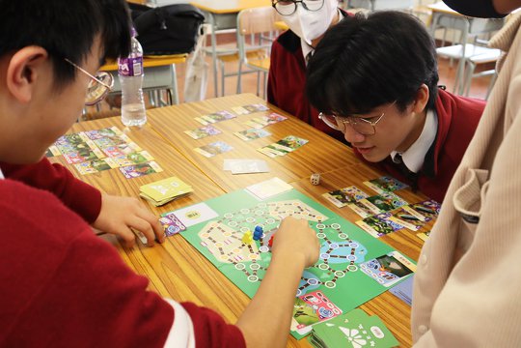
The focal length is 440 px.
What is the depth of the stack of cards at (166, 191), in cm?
126.9
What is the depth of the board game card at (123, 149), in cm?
155.5
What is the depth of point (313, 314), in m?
0.86
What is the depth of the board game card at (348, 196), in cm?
128.2
